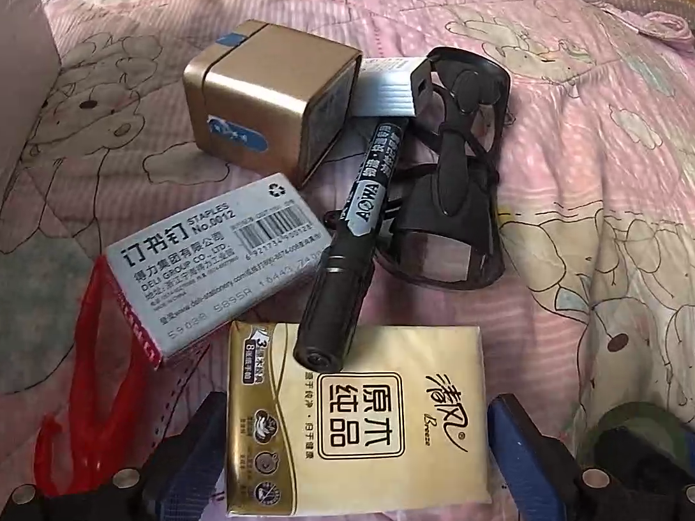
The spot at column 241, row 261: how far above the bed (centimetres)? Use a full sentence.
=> Relative to the bed, the height of the spot at column 241, row 261 is 2.2cm.
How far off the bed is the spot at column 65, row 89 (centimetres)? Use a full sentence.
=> Measured up from the bed, the spot at column 65, row 89 is at 0.0cm.
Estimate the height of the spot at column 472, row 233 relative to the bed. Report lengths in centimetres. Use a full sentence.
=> The spot at column 472, row 233 is 2.0cm above the bed.
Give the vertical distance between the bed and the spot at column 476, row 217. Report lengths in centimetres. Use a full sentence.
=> Measured up from the bed, the spot at column 476, row 217 is at 2.0cm.
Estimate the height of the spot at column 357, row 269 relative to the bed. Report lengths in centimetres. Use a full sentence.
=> Measured up from the bed, the spot at column 357, row 269 is at 2.8cm.
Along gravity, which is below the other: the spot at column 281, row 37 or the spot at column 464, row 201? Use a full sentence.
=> Of the spot at column 281, row 37 and the spot at column 464, row 201, the spot at column 464, row 201 is lower.
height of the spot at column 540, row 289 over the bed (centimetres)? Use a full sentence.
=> Relative to the bed, the height of the spot at column 540, row 289 is 0.0cm.
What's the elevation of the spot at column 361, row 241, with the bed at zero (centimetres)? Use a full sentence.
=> Relative to the bed, the height of the spot at column 361, row 241 is 2.7cm.
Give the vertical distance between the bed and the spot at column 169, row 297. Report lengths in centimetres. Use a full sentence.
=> Relative to the bed, the height of the spot at column 169, row 297 is 2.6cm.
